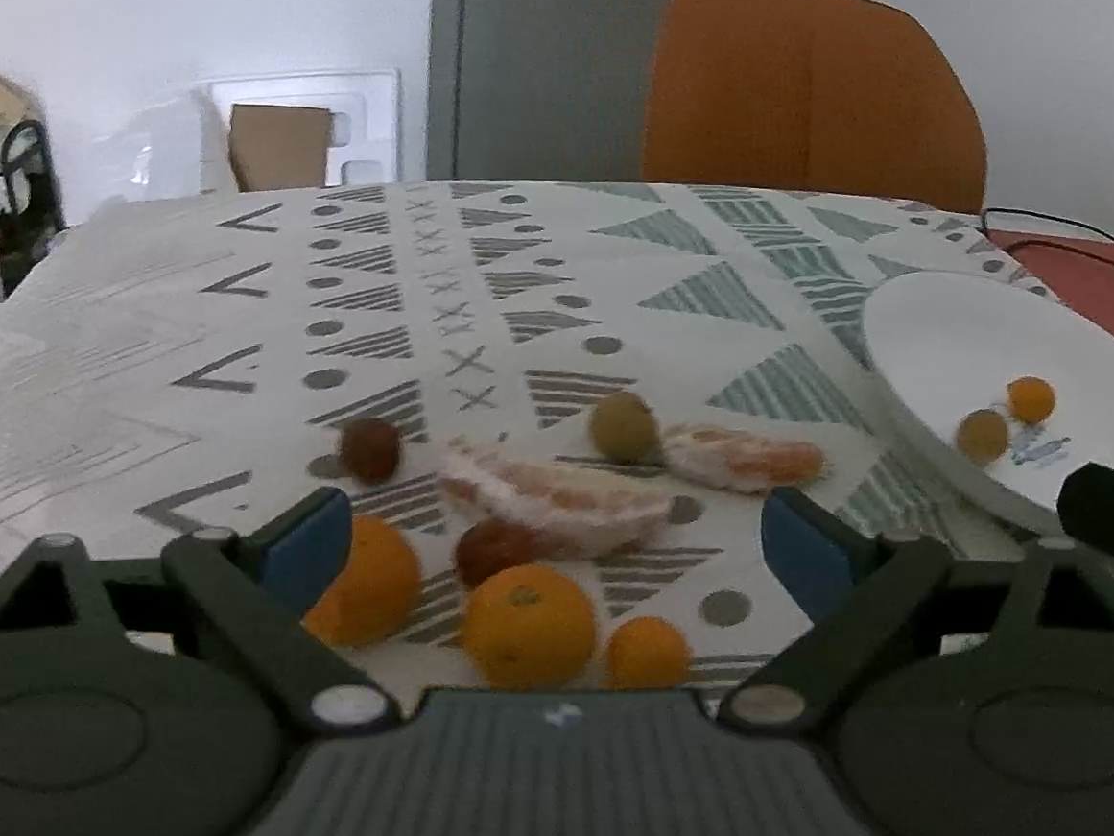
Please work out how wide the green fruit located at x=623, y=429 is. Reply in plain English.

A grasp on the green fruit located at x=623, y=429 requires a jaw opening of about 2.5 cm.

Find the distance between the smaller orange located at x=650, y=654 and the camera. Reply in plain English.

The smaller orange located at x=650, y=654 is at a depth of 18.5 cm.

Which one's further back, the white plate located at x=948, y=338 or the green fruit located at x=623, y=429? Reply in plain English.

When the white plate located at x=948, y=338 and the green fruit located at x=623, y=429 are compared by camera distance, the farther is the white plate.

